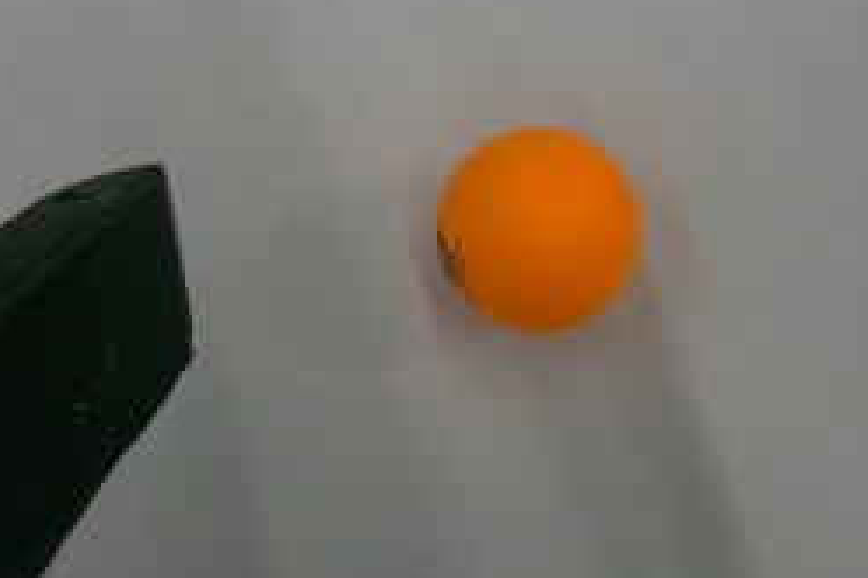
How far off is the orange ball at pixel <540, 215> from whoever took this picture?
The camera sees the orange ball at pixel <540, 215> at a depth of 136 mm.
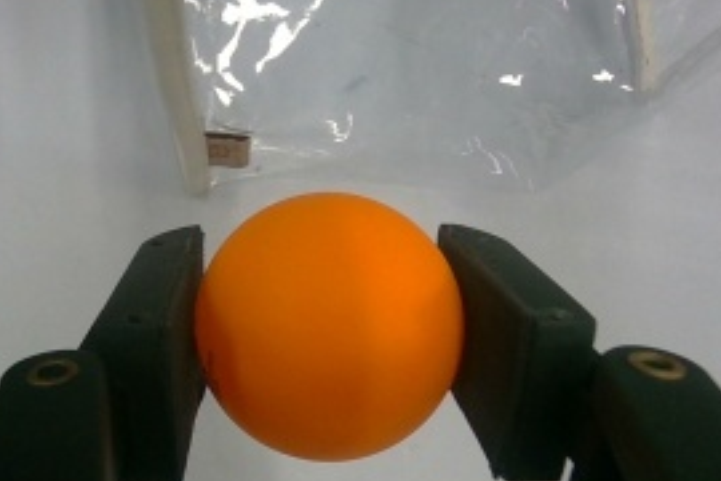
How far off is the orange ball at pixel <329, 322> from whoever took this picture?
The camera sees the orange ball at pixel <329, 322> at a depth of 80 mm.
